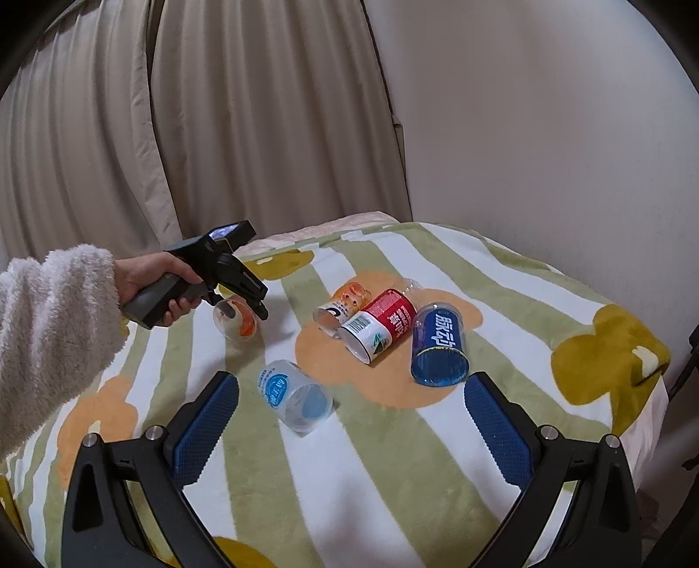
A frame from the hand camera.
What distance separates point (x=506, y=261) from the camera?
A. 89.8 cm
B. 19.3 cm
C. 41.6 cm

C.

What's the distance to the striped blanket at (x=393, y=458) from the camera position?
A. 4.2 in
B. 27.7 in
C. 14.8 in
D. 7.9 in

D.

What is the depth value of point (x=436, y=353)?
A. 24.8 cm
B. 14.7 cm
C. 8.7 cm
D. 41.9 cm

A.

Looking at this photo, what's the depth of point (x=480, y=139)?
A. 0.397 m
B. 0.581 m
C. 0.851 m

B.

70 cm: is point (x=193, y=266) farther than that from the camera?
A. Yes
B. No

B.

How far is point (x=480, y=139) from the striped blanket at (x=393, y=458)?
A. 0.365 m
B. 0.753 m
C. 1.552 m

B.

